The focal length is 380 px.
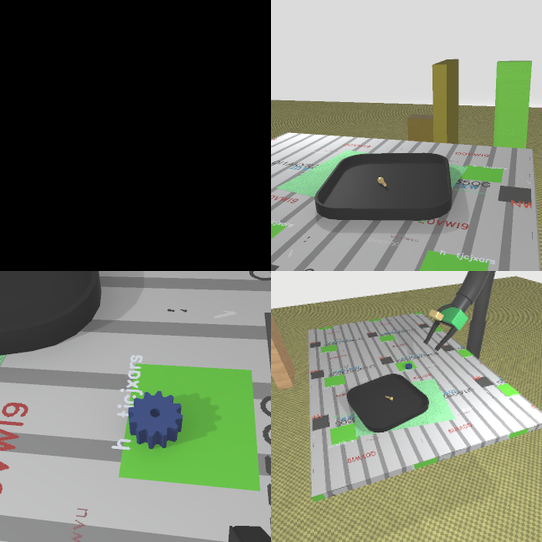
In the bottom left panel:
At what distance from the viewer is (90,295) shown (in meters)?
0.260

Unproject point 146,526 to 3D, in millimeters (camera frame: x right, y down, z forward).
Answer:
(5, 59, 189)

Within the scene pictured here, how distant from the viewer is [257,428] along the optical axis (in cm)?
21.9

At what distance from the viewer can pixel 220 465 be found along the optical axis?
20.7cm

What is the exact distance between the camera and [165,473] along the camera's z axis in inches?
8.06

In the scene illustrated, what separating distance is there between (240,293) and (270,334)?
0.044 m

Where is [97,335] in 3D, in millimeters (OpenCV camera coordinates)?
(-26, -49, 265)

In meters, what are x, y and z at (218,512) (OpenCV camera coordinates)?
(0.041, 0.052, 0.192)

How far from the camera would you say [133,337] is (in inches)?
10.33

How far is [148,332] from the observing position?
10.43 inches

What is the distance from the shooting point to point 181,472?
0.205 meters

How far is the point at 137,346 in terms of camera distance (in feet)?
0.845

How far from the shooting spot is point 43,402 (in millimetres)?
234
